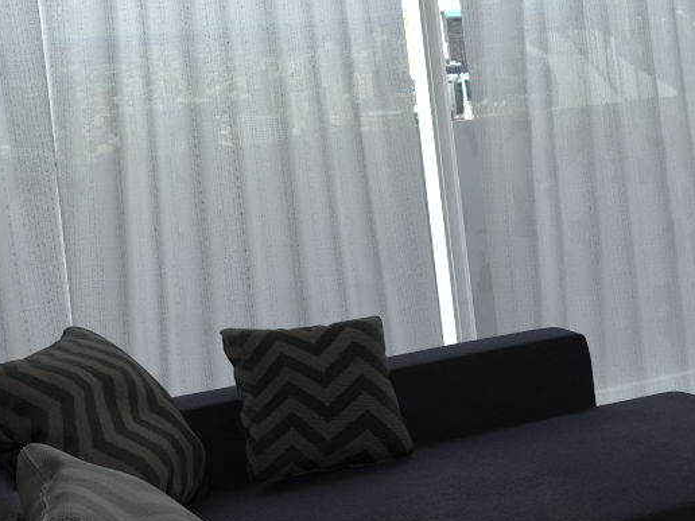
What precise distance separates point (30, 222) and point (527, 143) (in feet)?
5.04

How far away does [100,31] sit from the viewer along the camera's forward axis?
3.45m

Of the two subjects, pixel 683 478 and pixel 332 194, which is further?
pixel 332 194

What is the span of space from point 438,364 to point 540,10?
1.34 metres

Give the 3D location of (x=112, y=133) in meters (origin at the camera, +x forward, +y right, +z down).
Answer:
(3.46, -0.67, -0.37)

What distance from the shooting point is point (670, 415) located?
10.0 feet

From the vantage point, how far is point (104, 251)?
354cm

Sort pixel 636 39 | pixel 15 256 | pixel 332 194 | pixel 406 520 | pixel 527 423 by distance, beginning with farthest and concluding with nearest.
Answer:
pixel 636 39 → pixel 332 194 → pixel 15 256 → pixel 527 423 → pixel 406 520

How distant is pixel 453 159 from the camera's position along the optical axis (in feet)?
12.9

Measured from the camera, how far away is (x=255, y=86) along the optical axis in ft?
12.0

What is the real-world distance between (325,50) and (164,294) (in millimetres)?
891

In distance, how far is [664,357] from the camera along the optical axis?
4076 mm

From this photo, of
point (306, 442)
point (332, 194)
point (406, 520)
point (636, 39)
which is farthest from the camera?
point (636, 39)

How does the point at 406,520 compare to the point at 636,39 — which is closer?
the point at 406,520

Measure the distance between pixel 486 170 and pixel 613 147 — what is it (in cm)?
48

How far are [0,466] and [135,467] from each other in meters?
0.26

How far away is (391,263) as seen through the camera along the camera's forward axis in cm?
382

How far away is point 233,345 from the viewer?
300 centimetres

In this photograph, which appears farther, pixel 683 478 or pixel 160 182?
pixel 160 182

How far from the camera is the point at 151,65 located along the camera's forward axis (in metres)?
3.53

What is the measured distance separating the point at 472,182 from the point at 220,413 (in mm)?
1425

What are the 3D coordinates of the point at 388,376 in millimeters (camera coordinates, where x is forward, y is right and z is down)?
(3051, 105, 286)

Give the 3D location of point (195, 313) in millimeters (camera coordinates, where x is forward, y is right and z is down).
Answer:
(3616, -445, 149)
